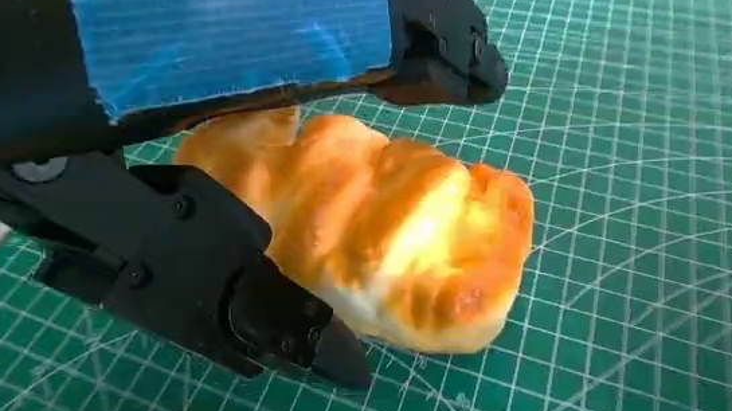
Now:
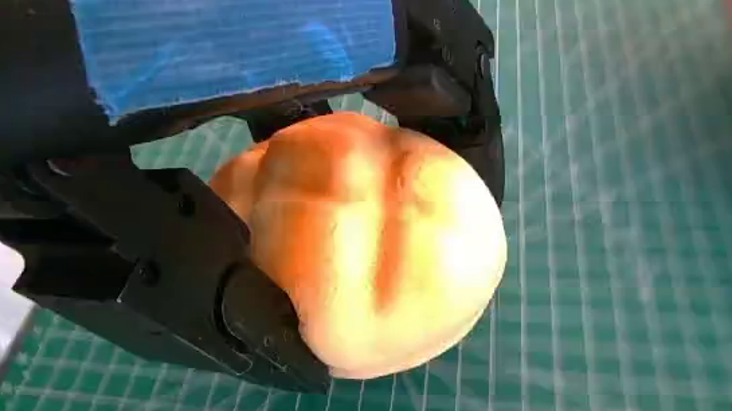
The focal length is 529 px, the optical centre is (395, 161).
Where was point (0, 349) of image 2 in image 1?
out of view
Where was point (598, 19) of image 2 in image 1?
[631, 239]
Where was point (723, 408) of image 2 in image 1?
out of view
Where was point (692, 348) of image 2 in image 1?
out of view
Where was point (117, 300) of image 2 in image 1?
on the gripper
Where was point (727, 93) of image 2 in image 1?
out of view
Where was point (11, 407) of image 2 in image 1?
out of view
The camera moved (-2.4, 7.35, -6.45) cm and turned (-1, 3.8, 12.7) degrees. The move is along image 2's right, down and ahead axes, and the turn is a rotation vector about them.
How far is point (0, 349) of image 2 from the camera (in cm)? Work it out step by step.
In image 1: out of view, so can't triangulate
Depth ≈ 18.4 cm
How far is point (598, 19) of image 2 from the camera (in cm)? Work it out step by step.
In image 1: (631, 239)
Lens distortion: small
Corrected for the turn = (631, 239) rotated by (1, -3.8, -12.7) degrees = (600, 179)
Disparity in y = 179 - 19 = 160 px
Pixels from centre = 179 - 161 = 18 px
Depth = (focal length × move down - pixels from centre × move ahead) / disparity = (529 × 7.35 - 18 × (-6.45)) / 160 = (3888.15 - (-116.1)) / 160 = 4004.25 / 160 = 25.0 cm
